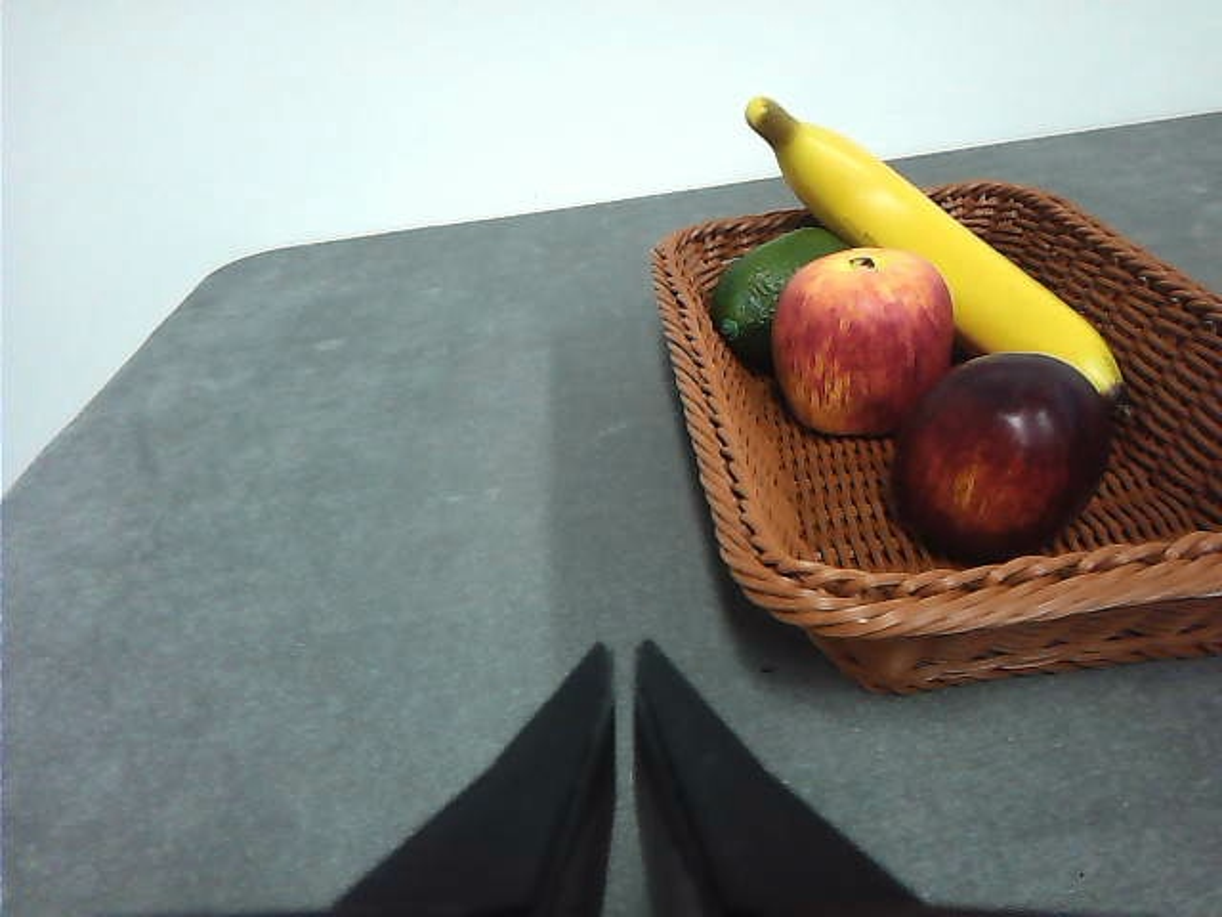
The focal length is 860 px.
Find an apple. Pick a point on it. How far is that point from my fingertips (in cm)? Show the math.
Where the fingertips would meet: at (632, 668), depth: about 12.3 cm
Apple: at (863, 325), depth: about 31.5 cm
Forward = object depth - fingertip depth = 31.5 - 12.3 = 19.2 cm
Right of the fingertips: about 8.6 cm
Down from the fingertips: about -7.8 cm
Total distance = sqrt(forward^2 + right^2 + down^2) = sqrt(19.2^2 + 8.6^2 + (-7.8)^2) = 22.4 cm
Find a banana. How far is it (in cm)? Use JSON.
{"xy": [854, 191], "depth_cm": 39.2}
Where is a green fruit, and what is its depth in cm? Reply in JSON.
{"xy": [753, 281], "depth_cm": 38.4}
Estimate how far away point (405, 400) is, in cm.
45.3
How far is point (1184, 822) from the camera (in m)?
0.214
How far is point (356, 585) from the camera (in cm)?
32.9
